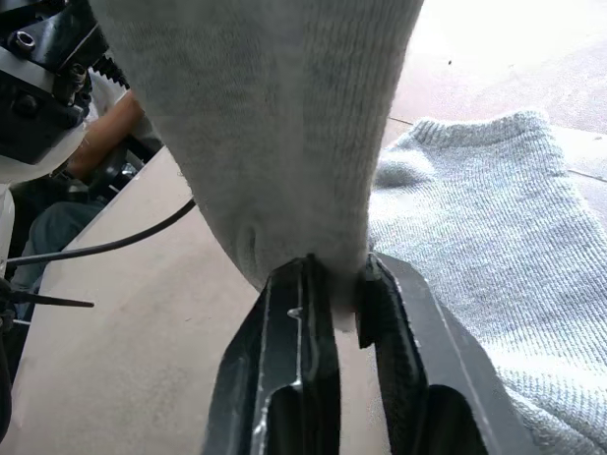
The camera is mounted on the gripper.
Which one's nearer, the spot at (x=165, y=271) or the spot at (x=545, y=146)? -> Weighing the spot at (x=165, y=271) against the spot at (x=545, y=146) for camera distance, the nearer is the spot at (x=545, y=146).
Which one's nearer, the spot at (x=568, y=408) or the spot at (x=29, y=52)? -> Weighing the spot at (x=568, y=408) against the spot at (x=29, y=52) for camera distance, the nearer is the spot at (x=568, y=408).
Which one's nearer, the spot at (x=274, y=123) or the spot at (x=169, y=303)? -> Weighing the spot at (x=274, y=123) against the spot at (x=169, y=303) for camera distance, the nearer is the spot at (x=274, y=123).
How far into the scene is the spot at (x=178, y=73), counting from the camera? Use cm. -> Looking through the camera, the spot at (x=178, y=73) is about 8.3 cm away.
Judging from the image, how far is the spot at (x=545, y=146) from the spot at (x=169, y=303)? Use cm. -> The vector from the spot at (x=545, y=146) to the spot at (x=169, y=303) has a length of 25.9 cm.
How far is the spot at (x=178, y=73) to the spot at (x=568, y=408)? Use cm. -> Measured in 3D, the distance from the spot at (x=178, y=73) to the spot at (x=568, y=408) is 11.8 cm.
